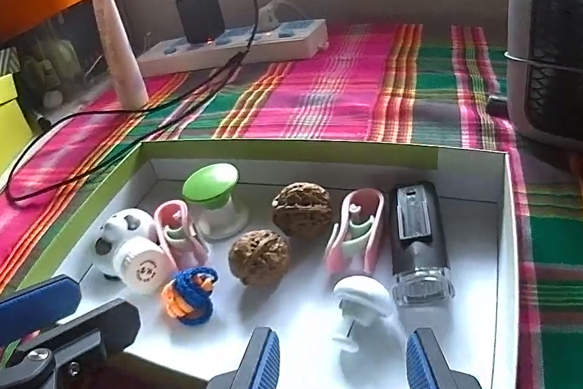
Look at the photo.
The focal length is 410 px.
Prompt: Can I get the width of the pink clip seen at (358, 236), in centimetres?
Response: Approx. 2.3 cm.

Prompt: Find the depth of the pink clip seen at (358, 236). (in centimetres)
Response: Approx. 20.3 cm.

